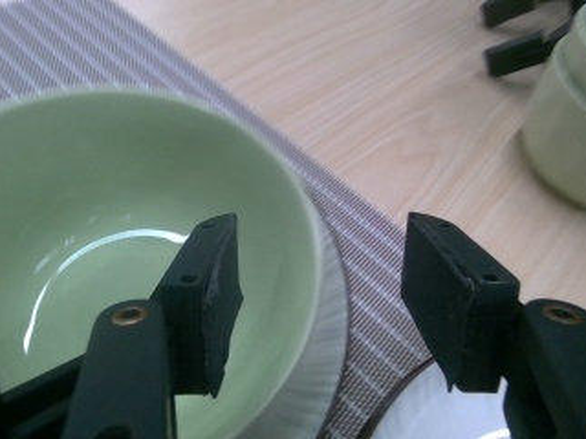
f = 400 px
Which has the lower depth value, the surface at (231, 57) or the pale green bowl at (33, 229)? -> the pale green bowl at (33, 229)
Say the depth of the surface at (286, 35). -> 304 mm
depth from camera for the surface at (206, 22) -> 297 mm
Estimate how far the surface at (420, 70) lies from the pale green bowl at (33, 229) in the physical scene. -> 279 mm
